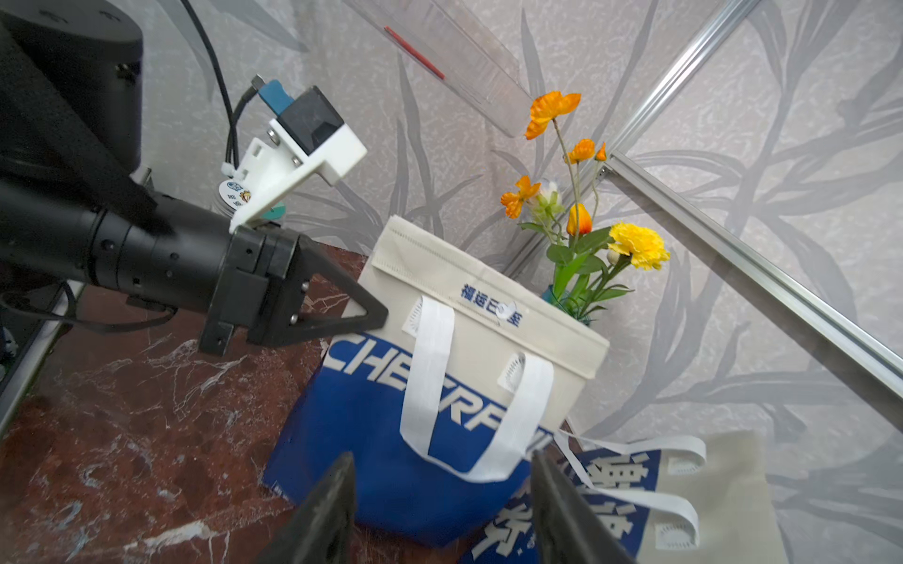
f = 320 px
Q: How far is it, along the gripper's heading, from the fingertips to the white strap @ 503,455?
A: ~106 mm
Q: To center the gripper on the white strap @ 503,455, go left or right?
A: right
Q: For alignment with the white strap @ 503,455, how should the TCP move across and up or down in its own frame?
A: right 48 mm, down 137 mm
